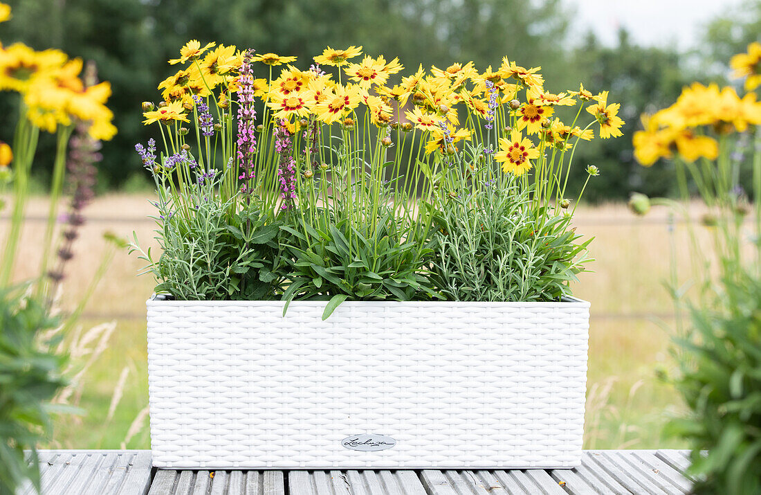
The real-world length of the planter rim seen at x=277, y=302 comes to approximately 0.506 m.
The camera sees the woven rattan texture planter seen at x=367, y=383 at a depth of 1.102 m.
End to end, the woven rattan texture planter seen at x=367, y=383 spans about 0.484 m.
